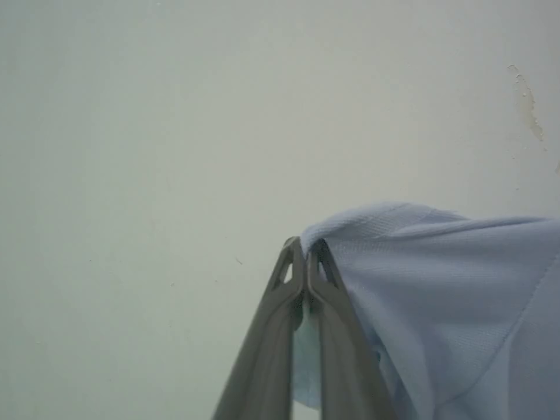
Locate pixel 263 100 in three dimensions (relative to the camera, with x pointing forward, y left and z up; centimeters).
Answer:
(35.6, 2.1, 13.6)

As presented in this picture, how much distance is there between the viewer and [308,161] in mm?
350

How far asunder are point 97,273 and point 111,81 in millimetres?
242

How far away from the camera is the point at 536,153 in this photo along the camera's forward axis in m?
0.319

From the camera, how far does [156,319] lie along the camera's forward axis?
36.2 centimetres

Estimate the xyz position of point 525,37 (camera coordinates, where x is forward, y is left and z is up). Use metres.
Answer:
(0.317, -0.312, 0.221)

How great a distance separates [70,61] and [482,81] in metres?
0.529

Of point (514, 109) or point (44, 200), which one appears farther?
point (44, 200)

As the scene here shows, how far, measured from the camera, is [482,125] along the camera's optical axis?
0.327 metres

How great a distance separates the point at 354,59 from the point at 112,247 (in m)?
0.380

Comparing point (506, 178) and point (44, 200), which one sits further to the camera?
point (44, 200)

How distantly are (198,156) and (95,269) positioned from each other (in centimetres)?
18.9

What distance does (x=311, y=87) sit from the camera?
13.77 inches

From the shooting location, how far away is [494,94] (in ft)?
1.063

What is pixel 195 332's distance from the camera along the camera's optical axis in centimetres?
35.5

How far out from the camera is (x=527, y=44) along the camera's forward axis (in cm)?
31.7

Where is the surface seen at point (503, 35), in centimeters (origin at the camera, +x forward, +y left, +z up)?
(32.1, -28.3, 22.3)

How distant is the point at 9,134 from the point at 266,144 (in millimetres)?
343

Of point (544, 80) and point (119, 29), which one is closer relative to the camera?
point (544, 80)

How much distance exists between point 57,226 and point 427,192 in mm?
466

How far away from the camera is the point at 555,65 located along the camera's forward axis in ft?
1.027
